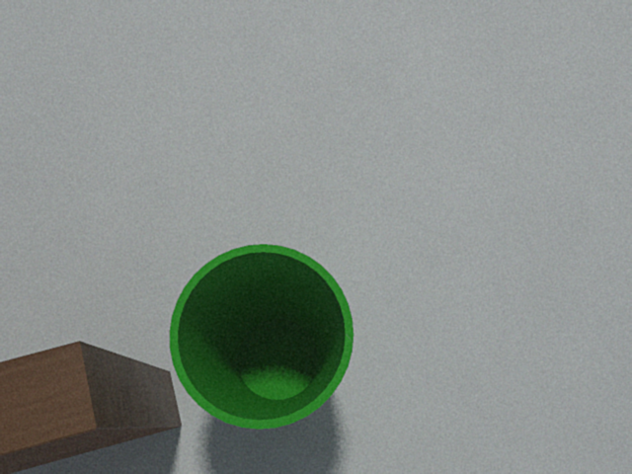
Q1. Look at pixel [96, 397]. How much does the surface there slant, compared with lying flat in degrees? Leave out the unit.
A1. 90

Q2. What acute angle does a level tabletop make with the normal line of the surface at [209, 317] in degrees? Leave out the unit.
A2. 5

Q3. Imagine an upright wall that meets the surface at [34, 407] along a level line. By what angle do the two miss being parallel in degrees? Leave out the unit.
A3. 90

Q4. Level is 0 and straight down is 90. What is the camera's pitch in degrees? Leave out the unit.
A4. 76

